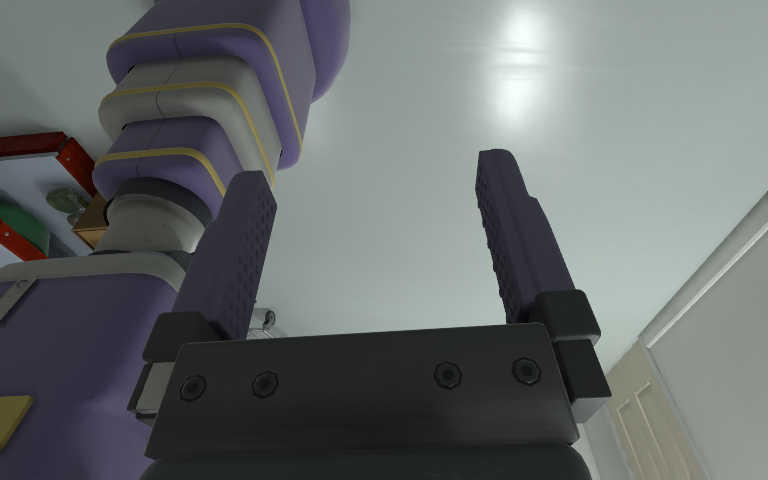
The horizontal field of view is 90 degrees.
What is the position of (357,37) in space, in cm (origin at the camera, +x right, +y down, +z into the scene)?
(-7.2, -55.2, 105.0)

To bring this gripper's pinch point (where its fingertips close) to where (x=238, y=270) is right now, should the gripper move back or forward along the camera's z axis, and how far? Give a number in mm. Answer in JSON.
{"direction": "back", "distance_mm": 27}

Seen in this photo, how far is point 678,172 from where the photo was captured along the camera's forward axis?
4.695 feet

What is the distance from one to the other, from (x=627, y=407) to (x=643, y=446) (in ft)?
0.81

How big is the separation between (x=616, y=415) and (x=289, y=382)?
3.50m

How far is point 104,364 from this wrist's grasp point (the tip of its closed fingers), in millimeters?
280

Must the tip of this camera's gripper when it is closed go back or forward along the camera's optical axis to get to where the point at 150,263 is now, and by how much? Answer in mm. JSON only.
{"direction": "forward", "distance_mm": 227}

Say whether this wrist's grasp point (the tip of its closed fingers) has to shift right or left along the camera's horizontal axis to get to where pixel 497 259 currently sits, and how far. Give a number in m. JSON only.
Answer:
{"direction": "right", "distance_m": 0.035}

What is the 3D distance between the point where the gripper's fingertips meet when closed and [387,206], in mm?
1421

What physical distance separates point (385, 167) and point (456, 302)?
40.35 inches

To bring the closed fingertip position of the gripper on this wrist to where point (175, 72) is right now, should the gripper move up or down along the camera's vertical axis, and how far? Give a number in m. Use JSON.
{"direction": "up", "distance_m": 0.220}

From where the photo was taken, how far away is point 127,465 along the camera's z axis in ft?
0.98

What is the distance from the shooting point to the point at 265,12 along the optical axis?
628 mm

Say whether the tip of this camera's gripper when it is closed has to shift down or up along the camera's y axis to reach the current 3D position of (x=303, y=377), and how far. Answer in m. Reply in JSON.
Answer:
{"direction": "down", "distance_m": 0.044}

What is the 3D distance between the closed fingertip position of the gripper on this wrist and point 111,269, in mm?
329

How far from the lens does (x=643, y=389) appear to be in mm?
2490

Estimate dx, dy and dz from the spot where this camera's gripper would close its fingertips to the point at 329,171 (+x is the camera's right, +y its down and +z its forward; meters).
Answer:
(-0.195, -0.230, 1.276)

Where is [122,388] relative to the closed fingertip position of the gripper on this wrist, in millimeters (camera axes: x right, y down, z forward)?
(-192, 132, 160)

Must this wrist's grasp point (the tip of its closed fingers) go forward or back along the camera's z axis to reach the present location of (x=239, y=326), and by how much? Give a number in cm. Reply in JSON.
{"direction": "back", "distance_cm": 3.0}

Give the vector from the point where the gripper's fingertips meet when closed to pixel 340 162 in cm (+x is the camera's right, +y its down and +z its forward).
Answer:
(-15.1, -25.6, 124.5)
